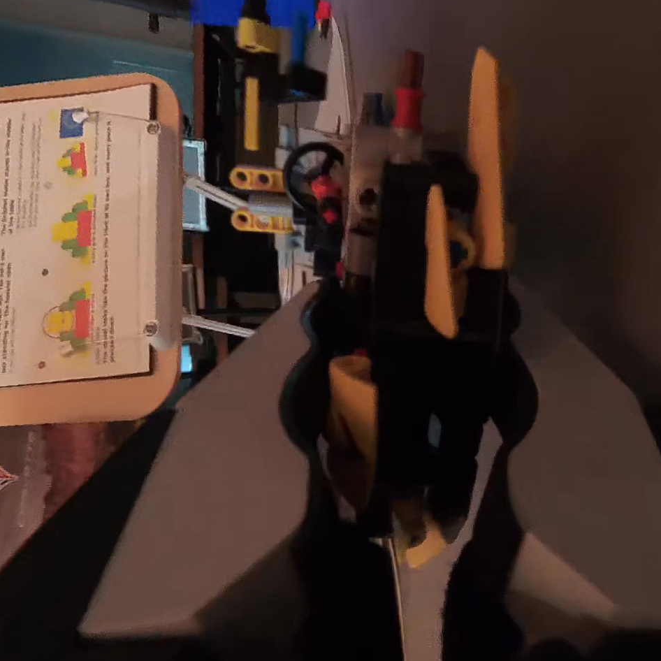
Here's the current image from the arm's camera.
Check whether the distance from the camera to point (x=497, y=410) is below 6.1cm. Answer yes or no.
No.
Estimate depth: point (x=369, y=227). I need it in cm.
11.7cm.
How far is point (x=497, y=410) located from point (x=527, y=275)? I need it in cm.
5.7cm.
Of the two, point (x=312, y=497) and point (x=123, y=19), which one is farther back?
Point (x=123, y=19).
